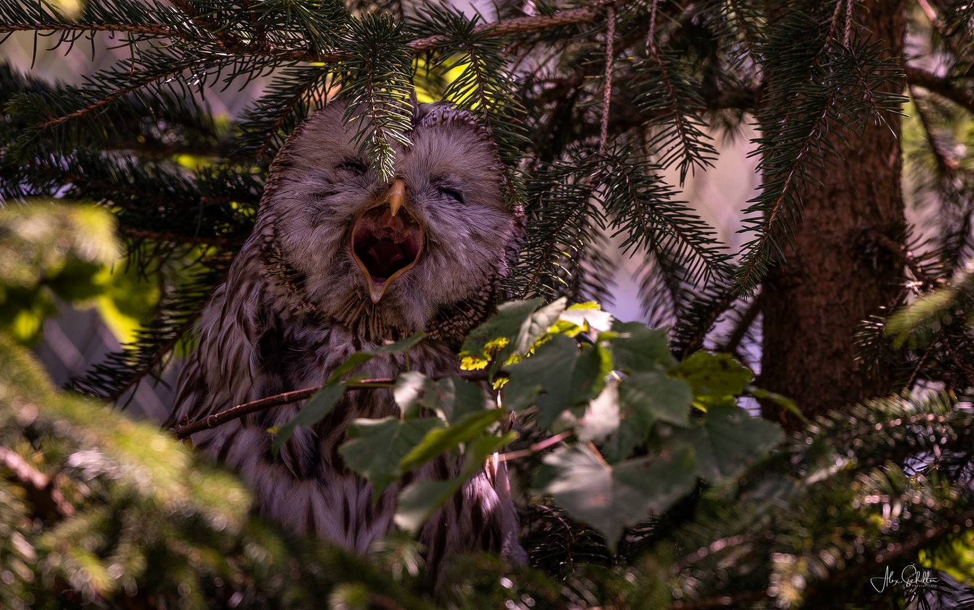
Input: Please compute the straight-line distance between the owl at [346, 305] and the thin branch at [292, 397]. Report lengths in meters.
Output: The distance is about 0.169 m.
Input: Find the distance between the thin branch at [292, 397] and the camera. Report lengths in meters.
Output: About 0.573 m.
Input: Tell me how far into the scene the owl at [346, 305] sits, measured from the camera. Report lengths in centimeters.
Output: I'd say 73.5 cm.
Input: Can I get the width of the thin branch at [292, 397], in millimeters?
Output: 5 mm, roughly.
